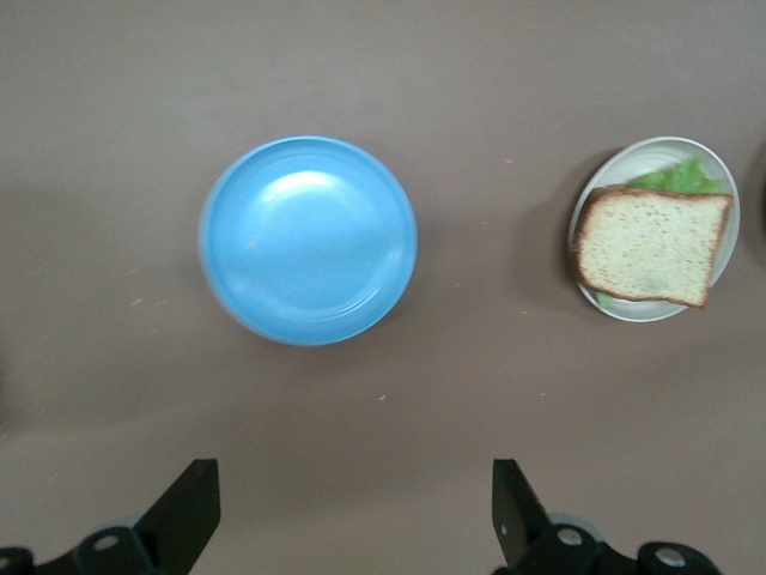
Real dimensions only: which is smaller, the blue plate seen at <309, 234> or the slice? the slice
To bring the slice to the blue plate seen at <309, 234>, should the robot move it toward the left or the right side of the image? left
